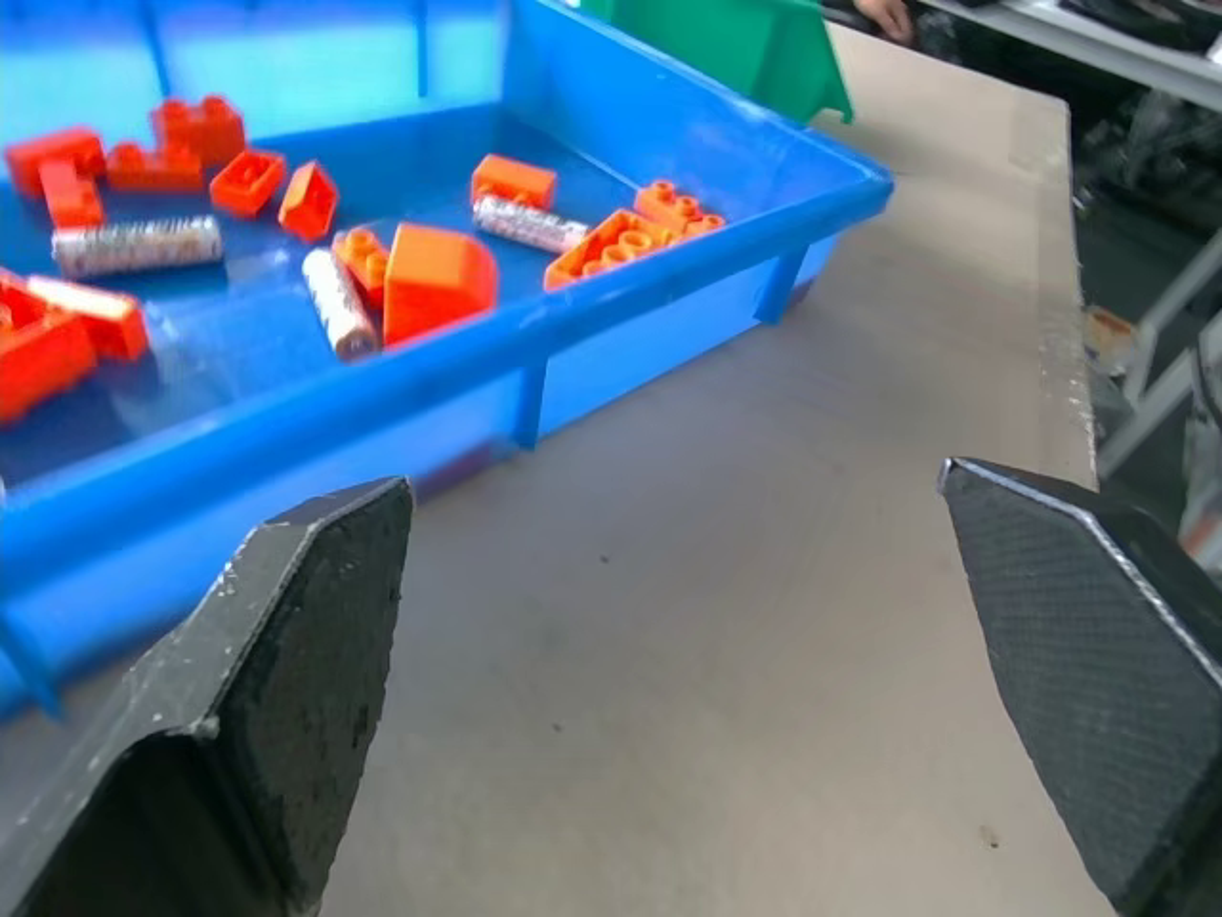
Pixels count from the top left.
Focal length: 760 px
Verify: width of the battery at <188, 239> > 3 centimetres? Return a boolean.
False
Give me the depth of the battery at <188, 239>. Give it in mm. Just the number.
237
